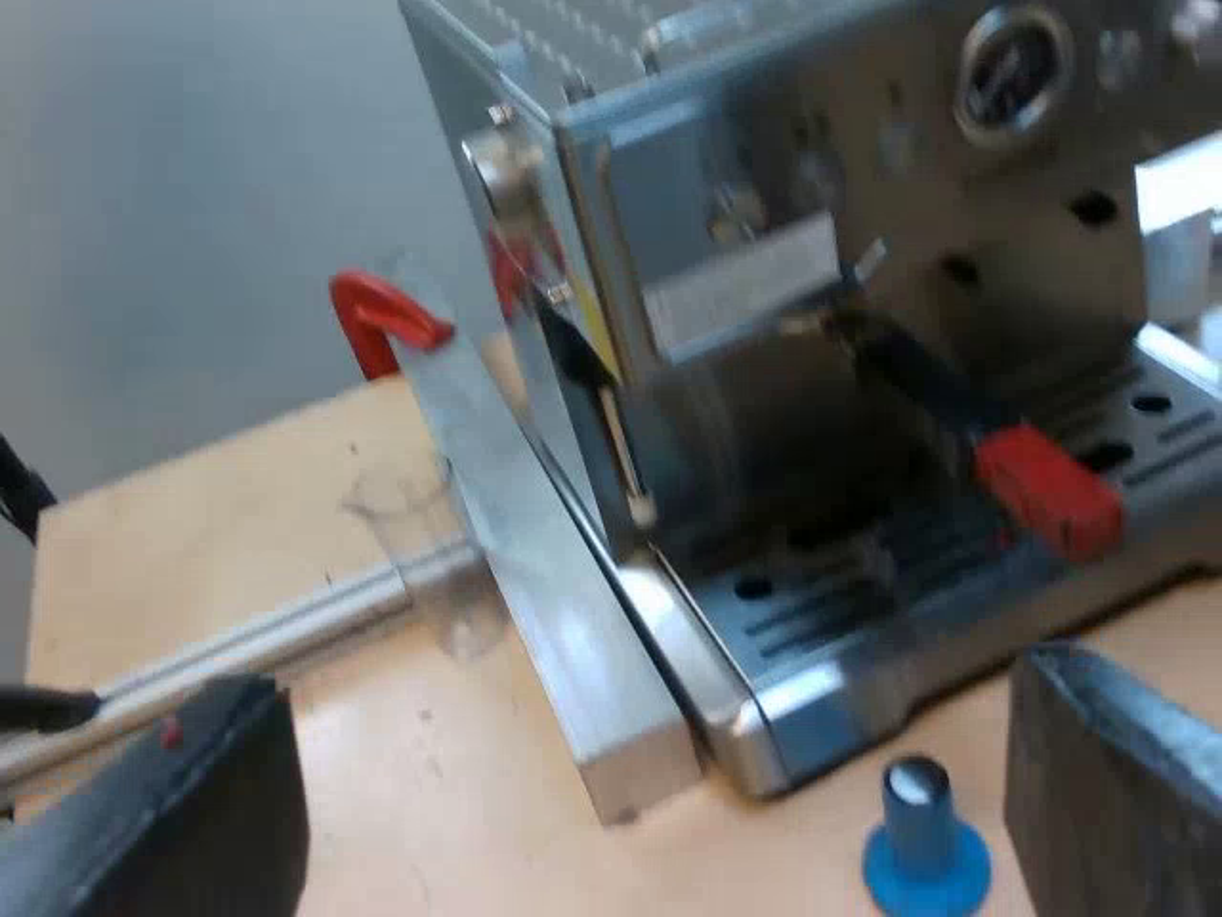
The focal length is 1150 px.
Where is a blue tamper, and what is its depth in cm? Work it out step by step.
Location: (923, 841)
Edges: (869, 835), (980, 835)
Size in pixels = 980 - 869 = 111 px
Actual size ≈ 4.4 cm
Depth = focal length * actual size / size in pixels = 1150 * 4.4 / 111 = 45.6 cm
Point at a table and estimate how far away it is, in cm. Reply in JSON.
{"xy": [230, 554], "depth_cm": 74.5}
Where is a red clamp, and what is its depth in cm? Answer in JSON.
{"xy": [382, 316], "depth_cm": 81.4}
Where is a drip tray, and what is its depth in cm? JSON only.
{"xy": [860, 612], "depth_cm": 51.9}
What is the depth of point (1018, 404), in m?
0.60
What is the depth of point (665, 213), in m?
0.36
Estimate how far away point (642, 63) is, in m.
0.35
